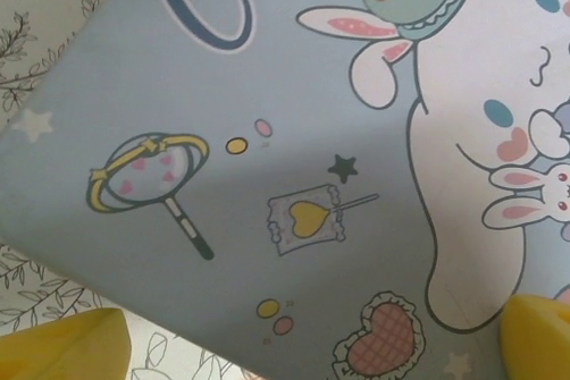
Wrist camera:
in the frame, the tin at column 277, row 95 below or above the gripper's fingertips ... above
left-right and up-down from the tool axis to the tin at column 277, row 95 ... left 7 millimetres / up 46 millimetres
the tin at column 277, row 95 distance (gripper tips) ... 49 millimetres
